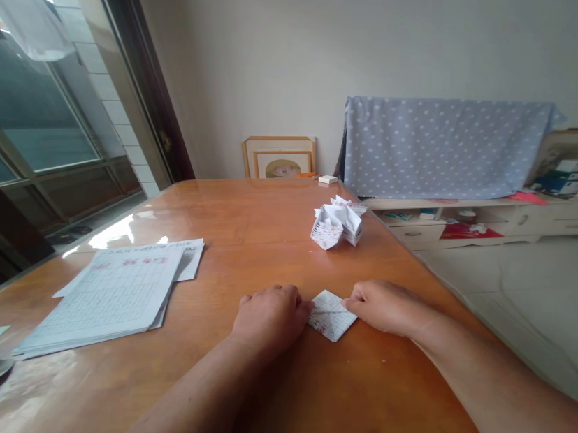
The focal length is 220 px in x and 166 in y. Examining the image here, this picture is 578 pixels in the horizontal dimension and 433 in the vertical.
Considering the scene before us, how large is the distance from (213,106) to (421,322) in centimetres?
173.9

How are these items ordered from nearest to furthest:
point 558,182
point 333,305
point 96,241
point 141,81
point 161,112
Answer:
point 333,305 → point 141,81 → point 161,112 → point 558,182 → point 96,241

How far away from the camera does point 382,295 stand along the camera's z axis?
0.931ft

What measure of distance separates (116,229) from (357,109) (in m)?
2.92

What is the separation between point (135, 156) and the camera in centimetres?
138.5

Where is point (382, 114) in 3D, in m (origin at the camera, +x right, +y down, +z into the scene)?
(0.532, -0.766, 1.190)

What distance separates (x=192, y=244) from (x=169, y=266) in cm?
9.4

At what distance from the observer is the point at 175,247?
0.54 metres

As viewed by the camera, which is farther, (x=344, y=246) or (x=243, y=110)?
(x=243, y=110)

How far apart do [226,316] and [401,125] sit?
1476 mm

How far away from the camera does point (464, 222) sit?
1833 millimetres

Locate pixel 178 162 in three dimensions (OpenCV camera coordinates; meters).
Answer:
(-0.638, -0.422, 1.368)

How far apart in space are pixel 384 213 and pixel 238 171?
111.0 centimetres

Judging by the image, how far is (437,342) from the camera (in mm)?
221

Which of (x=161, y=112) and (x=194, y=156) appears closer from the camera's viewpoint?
(x=161, y=112)

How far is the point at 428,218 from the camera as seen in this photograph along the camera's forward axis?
1579 millimetres

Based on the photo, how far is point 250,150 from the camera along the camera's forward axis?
1.52 meters

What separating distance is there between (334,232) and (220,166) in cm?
134.9

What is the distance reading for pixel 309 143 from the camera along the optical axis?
1518 millimetres

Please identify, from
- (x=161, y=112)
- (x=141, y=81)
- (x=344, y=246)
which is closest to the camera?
(x=344, y=246)

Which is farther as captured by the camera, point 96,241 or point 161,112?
point 96,241

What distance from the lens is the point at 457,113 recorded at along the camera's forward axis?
120.1 centimetres

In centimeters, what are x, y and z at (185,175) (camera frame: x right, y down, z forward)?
(-64.4, -35.1, 148.3)
